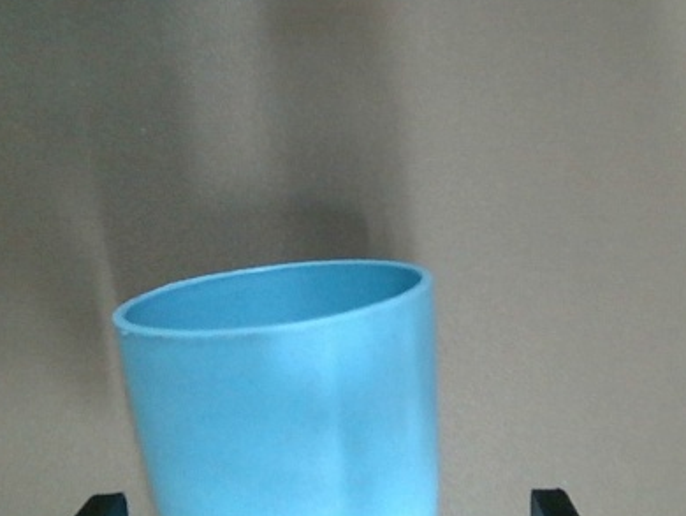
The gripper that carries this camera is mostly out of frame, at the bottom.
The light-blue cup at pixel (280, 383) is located 41 mm from the end effector's fingertips.
